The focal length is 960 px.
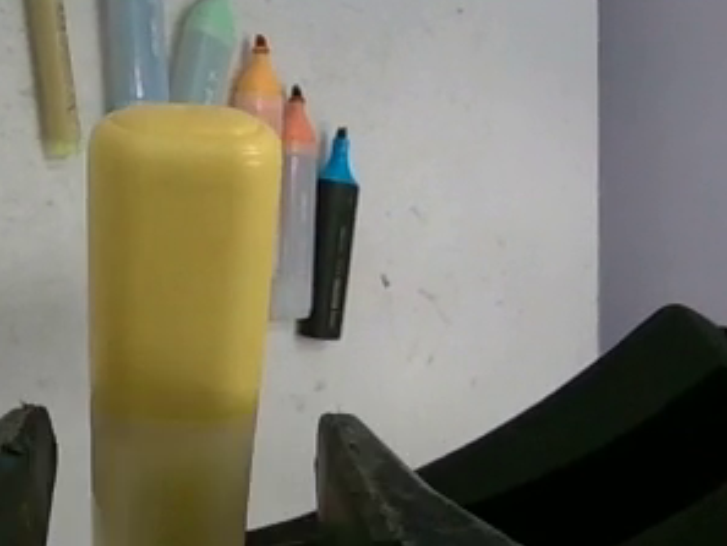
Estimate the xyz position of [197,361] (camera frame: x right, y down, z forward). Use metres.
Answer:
(-0.022, 0.012, 0.124)

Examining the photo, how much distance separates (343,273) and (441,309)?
4.48 inches

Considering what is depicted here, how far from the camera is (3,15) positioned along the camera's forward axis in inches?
12.47

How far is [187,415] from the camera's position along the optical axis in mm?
127

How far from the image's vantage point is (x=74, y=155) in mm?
336

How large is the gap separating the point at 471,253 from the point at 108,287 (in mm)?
468

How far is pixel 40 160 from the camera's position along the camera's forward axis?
32.9cm

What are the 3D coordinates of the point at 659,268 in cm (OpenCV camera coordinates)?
(22.0, -0.2, 76.6)

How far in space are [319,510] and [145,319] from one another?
0.129 feet

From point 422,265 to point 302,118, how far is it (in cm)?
13.5

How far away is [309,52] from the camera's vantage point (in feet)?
1.482

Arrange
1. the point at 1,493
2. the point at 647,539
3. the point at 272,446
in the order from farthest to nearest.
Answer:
the point at 272,446 > the point at 647,539 > the point at 1,493

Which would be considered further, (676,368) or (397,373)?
(397,373)

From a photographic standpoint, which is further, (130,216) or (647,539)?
(647,539)

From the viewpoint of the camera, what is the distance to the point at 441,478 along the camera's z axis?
0.171 meters

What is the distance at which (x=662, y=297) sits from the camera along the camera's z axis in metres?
0.767

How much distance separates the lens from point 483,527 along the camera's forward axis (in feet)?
0.322

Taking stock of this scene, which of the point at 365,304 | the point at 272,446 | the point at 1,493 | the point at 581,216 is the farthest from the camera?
the point at 581,216

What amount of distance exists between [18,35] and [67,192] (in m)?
0.057

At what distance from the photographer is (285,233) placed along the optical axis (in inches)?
16.64

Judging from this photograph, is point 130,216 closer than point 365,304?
Yes

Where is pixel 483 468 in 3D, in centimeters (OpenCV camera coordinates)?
(2.0, 3.4, 16.9)
